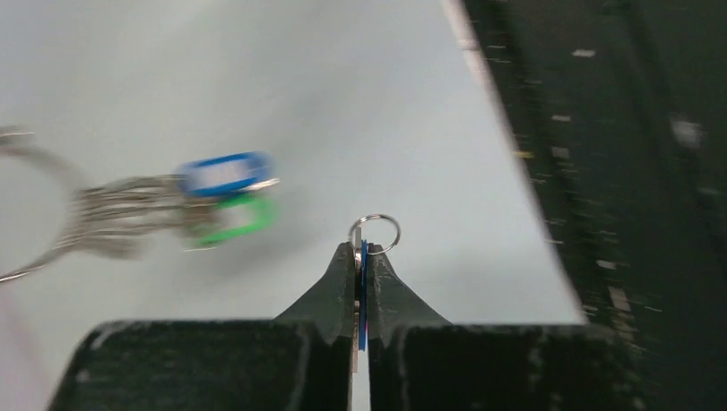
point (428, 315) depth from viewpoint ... 8.2 cm
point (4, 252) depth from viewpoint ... 54.5 cm
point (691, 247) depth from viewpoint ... 22.0 cm
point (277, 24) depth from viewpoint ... 30.5 cm
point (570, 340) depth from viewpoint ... 3.4 cm
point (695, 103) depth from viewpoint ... 20.6 cm
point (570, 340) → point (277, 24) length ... 32.4 cm
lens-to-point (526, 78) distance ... 24.1 cm
